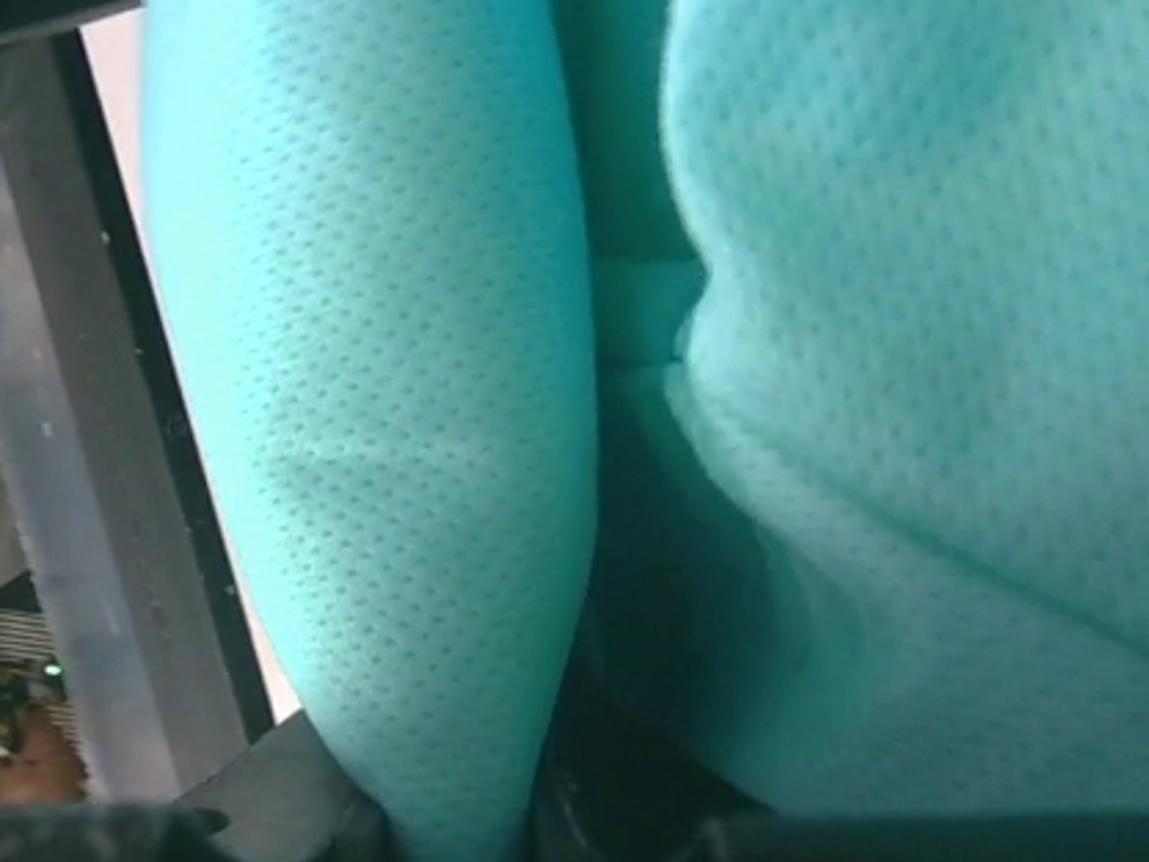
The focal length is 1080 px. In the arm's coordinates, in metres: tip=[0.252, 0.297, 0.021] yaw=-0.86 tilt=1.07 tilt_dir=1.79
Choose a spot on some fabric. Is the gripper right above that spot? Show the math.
Fabric: pixel (389, 364)
Spot straight below the gripper: (579, 580)
Error right in the picture ≈ 0.027 m (measured parallel to the ground, though from here the point appears left of the landing spot)
Error up in the picture ≈ 0.050 m
Picture right, in the arm's axes = (cos(yaw), sin(yaw)) = (cos(-0.86), sin(-0.86)) = (0.652, -0.758)
Picture up, in the arm's axes = (-sin(yaw), cos(yaw)) = (0.758, 0.652)
Move = error right × picture right + error up × picture up = 0.027 × (0.652, -0.758) + 0.050 × (0.758, 0.652) = (0.056, 0.012) m
Goal = tip + move = (0.252, 0.297) + (0.056, 0.012) = (0.308, 0.309) m
Distance to move = √(0.056² + 0.012²) = 0.057 m
Lined up (within 0.02 m)? 0.057 ≥ 0.02, so no
